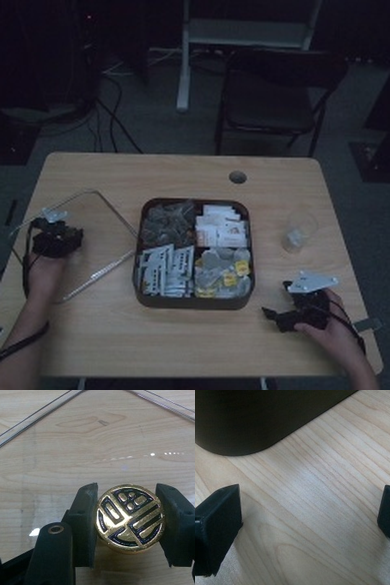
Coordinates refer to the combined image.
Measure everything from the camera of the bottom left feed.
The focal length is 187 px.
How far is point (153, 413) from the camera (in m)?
0.173
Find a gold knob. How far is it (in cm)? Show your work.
Position in the image: (130, 518)
Endpoints: (129, 484), (129, 552)
Size in pixels = 552 - 484 = 68 px
True size ≈ 2.9 cm
Distance from the camera = focal length * true size / size in pixels = 187 * 2.9 / 68 = 8.0 cm
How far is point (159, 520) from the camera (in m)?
0.075
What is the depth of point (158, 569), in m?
0.108
